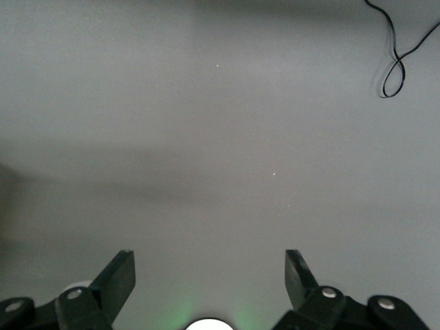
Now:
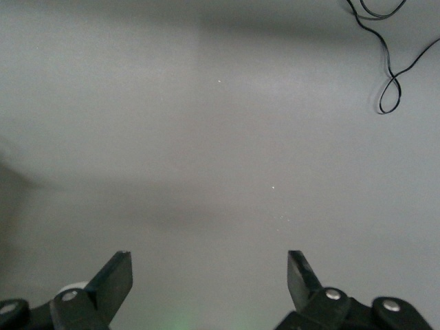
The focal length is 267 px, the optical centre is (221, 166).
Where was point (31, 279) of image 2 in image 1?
[31, 271]
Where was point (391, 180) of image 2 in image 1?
[390, 164]
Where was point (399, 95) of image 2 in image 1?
[403, 78]
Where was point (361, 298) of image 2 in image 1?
[356, 276]
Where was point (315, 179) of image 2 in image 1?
[315, 165]
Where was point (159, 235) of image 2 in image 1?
[159, 224]
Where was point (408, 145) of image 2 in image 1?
[409, 129]
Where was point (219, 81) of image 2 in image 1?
[217, 65]
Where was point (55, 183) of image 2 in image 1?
[47, 176]
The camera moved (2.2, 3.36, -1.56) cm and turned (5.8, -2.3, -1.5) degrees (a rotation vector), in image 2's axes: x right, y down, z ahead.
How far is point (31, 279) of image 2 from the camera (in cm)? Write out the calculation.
Match in image 1: (31, 271)
Lens distortion: small
Corrected for the turn = (31, 271) rotated by (-5.8, 2.3, 1.5) degrees = (36, 295)
Disparity in y = 295 - 279 = 16 px
Pixels from centre = 295 - 166 = 129 px
Depth = (focal length × move down - pixels from centre × move ahead) / disparity = (267 × 3.36 - 129 × (-1.56)) / 16 = (897.12 - (-201.24)) / 16 = 1098.36 / 16 = 68.6 cm
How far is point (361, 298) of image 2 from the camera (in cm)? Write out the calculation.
Match in image 1: (356, 276)
Lens distortion: small
Corrected for the turn = (356, 276) rotated by (-5.8, 2.3, 1.5) degrees = (373, 316)
Disparity in y = 316 - 298 = 18 px
Pixels from centre = 316 - 166 = 150 px
Depth = (focal length × move down - pixels from centre × move ahead) / disparity = (267 × 3.36 - 150 × (-1.56)) / 18 = (897.12 - (-234)) / 18 = 1131.12 / 18 = 62.8 cm
